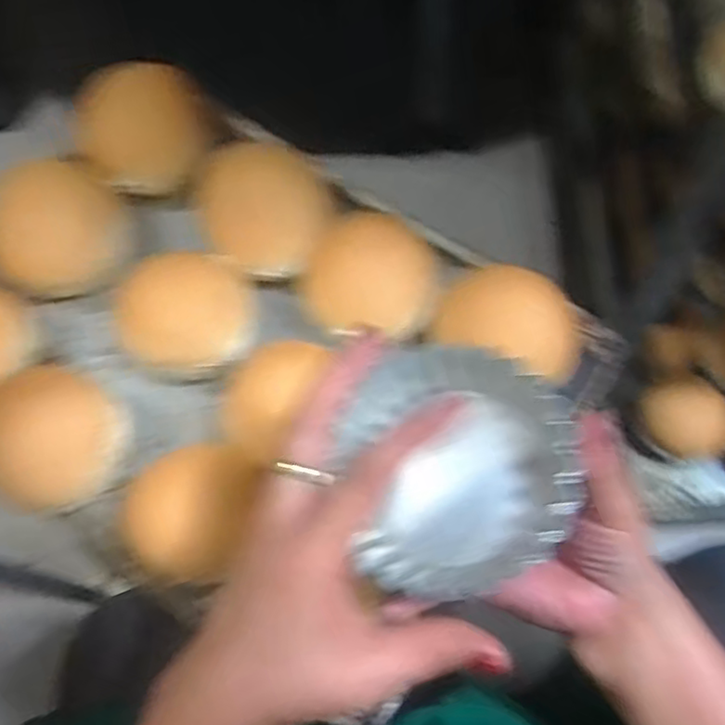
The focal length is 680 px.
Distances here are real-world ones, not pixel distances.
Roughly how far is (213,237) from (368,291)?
0.402 ft

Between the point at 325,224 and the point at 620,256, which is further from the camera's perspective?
the point at 620,256

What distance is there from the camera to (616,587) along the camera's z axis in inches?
11.66

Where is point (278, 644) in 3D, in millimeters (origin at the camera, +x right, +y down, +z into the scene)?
(-31, 105, 241)

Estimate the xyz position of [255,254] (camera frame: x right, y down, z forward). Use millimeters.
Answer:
(-74, -73, 505)

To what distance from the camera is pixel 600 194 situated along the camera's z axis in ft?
2.50

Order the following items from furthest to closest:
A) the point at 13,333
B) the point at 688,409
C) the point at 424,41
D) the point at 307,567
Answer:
1. the point at 424,41
2. the point at 688,409
3. the point at 13,333
4. the point at 307,567

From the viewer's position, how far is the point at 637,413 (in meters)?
0.70

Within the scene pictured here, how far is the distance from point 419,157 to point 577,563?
0.91 m

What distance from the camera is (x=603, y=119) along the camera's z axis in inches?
31.79

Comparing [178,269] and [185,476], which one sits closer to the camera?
[185,476]

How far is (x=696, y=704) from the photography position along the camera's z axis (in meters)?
0.29

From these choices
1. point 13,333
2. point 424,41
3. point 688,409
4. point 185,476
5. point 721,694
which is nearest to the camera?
point 721,694

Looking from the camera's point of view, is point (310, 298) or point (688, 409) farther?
point (688, 409)

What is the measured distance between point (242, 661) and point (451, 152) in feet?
3.19

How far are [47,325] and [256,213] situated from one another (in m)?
0.17

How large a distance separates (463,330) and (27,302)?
308mm

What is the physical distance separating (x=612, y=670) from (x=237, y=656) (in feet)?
0.59

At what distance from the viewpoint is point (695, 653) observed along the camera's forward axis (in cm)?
30.4

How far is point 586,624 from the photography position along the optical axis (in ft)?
1.00

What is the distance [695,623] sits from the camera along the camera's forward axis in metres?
0.31

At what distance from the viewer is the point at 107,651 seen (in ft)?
1.38

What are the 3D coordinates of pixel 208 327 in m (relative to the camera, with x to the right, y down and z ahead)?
(-0.104, -0.021, 0.478)
